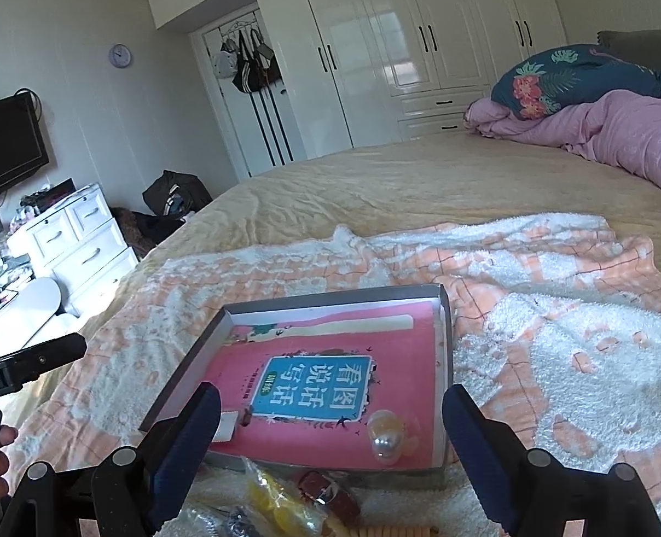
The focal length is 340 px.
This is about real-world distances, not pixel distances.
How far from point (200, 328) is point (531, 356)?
18.33 inches

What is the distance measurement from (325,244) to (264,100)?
10.050ft

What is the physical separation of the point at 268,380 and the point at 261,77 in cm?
337.1

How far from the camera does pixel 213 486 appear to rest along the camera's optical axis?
9.80 inches

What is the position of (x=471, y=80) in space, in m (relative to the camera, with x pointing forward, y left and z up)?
(2.162, -1.081, 1.495)

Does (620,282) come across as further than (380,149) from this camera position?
No

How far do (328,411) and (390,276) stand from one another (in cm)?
21.2

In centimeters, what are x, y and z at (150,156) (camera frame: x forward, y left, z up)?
(228.5, 140.8, 91.7)

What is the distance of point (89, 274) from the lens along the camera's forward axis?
1.368 meters

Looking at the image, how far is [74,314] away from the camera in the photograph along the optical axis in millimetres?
1237

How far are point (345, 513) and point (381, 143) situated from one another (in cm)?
272.1

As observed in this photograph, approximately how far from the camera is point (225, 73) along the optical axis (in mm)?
2939

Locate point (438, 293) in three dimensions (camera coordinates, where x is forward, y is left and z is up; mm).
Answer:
(375, -125, -28)

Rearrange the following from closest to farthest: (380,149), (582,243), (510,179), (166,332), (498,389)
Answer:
(498,389) → (582,243) → (166,332) → (510,179) → (380,149)

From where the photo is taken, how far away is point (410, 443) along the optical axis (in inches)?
9.71

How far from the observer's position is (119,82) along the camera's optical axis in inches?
74.55

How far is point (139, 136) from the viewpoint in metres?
2.155

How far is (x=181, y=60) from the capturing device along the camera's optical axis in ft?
8.675

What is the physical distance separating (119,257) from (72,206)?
1.321 feet

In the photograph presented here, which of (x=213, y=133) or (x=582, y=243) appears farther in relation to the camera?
(x=213, y=133)

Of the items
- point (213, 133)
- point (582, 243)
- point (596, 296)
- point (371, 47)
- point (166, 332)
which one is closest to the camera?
point (596, 296)

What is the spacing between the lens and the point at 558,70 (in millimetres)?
832

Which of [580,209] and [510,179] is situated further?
[510,179]
